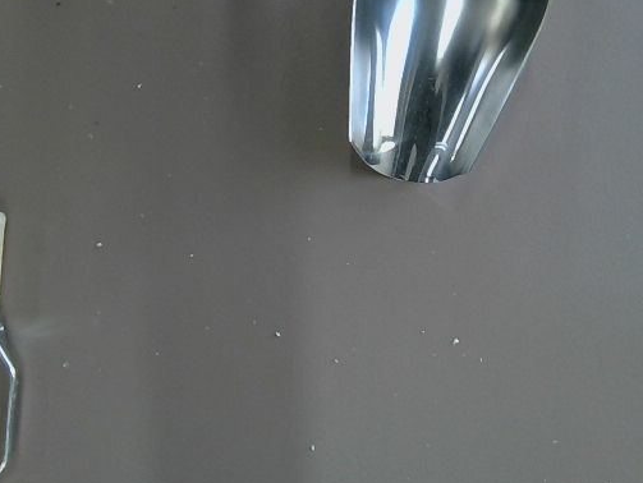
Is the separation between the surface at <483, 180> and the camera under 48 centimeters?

Yes

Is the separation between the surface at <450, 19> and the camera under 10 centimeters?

No

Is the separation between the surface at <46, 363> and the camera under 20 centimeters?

No

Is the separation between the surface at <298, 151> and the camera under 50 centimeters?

Yes

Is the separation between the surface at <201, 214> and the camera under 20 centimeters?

No

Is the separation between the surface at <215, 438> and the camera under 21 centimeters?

No

